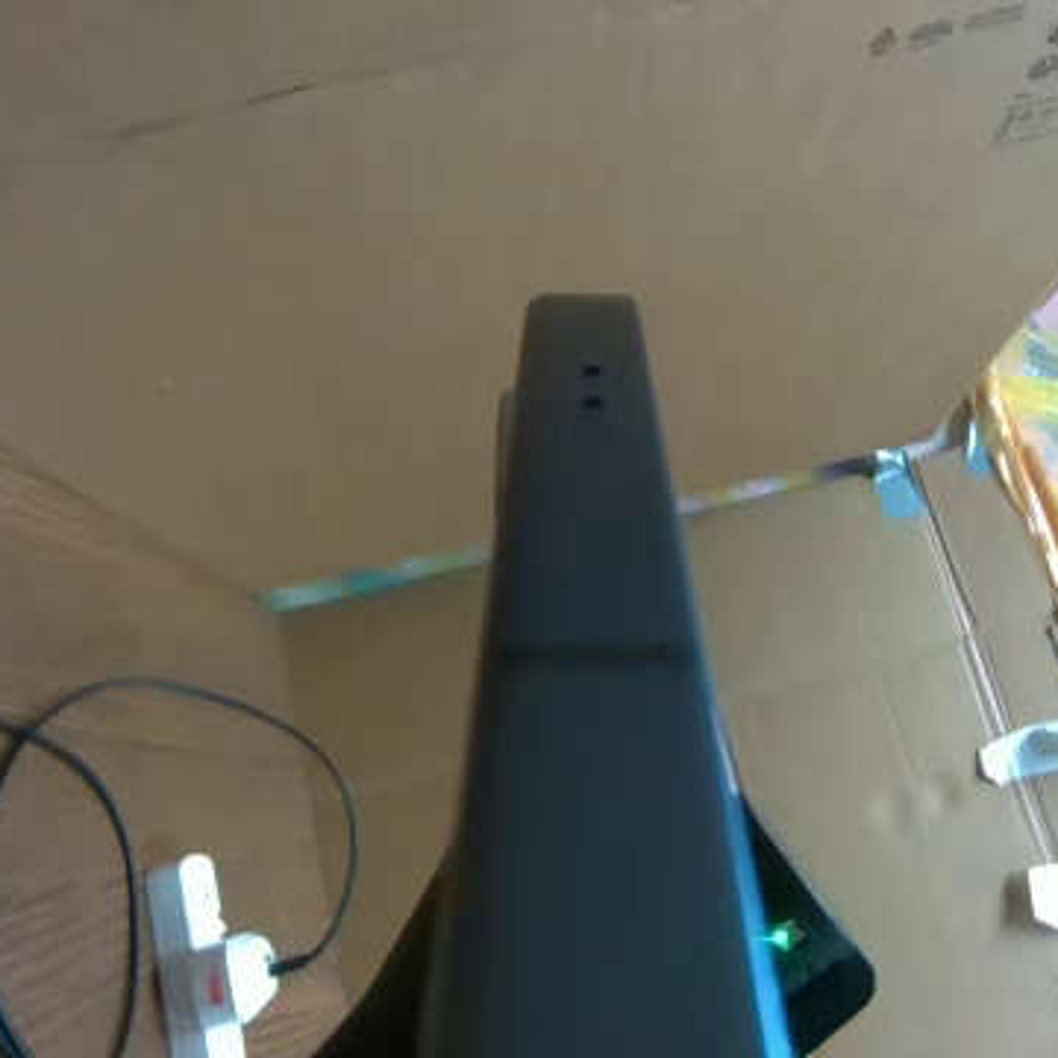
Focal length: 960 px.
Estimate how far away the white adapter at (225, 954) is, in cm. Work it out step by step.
Real size ≈ 6.7 cm
Edge pixels: (160, 964), (270, 948)
Size in pixels = sqrt((270 - 160)^2 + (964 - 948)^2) = 111 px
Distance from the camera = focal length * real size / size in pixels = 960 * 6.7 / 111 = 57.9 cm
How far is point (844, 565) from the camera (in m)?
1.07
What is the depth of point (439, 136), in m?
0.42
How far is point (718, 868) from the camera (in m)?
0.06
